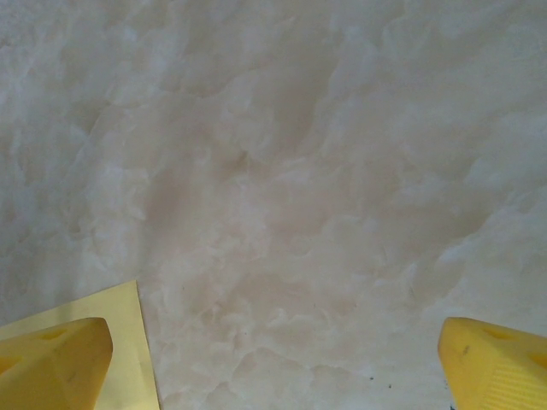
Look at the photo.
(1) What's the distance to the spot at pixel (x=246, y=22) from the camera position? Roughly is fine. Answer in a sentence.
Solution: Relative to the camera, the spot at pixel (x=246, y=22) sits at a depth of 8 inches.
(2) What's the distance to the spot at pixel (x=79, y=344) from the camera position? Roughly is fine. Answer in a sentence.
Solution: Relative to the camera, the spot at pixel (x=79, y=344) sits at a depth of 3 inches.
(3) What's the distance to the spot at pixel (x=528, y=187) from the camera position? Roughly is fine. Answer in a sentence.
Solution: Relative to the camera, the spot at pixel (x=528, y=187) sits at a depth of 5 inches.
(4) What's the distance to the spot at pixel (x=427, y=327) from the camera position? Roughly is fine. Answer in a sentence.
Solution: Relative to the camera, the spot at pixel (x=427, y=327) sits at a depth of 6 inches.
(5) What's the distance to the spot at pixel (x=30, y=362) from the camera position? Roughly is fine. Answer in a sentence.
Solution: Relative to the camera, the spot at pixel (x=30, y=362) sits at a depth of 3 inches.
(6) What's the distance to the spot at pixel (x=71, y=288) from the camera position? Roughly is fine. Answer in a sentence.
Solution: Relative to the camera, the spot at pixel (x=71, y=288) sits at a depth of 10 inches.
